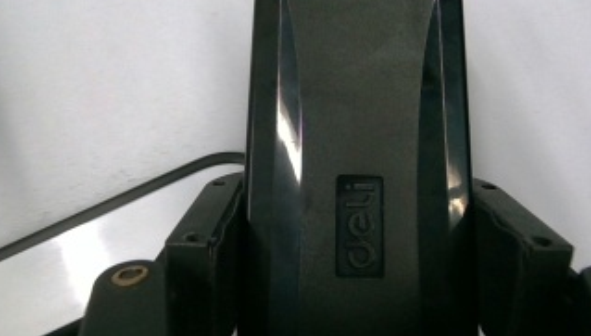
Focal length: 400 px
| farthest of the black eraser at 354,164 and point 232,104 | point 232,104 |
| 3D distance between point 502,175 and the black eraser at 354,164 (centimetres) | 6.9 |
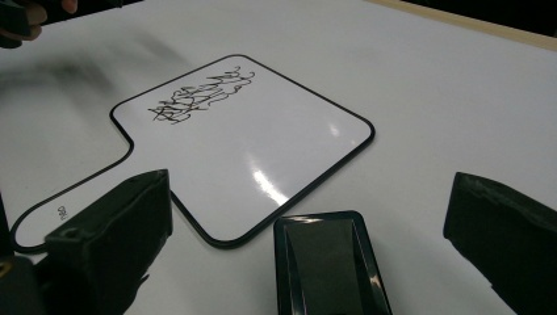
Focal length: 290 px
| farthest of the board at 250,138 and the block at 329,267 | board |
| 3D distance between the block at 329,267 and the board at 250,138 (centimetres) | 13.1 |
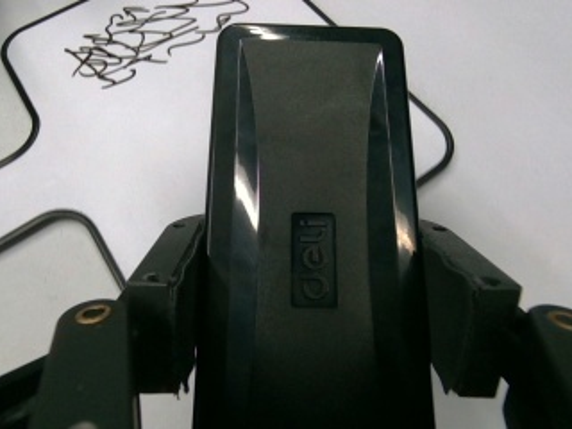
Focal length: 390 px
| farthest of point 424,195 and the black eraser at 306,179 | point 424,195 |
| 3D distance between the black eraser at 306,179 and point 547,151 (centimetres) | 15.7 |
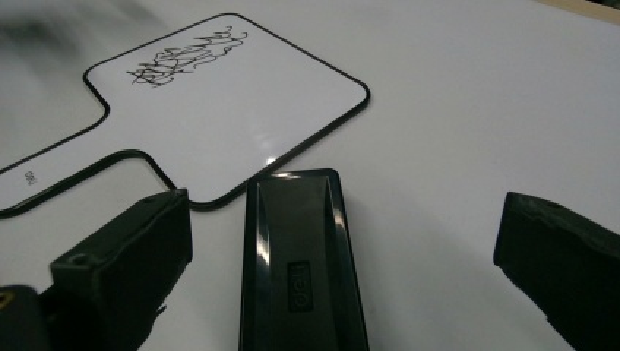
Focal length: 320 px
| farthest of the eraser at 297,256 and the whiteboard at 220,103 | whiteboard |
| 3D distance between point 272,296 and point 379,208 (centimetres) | 8.3 |
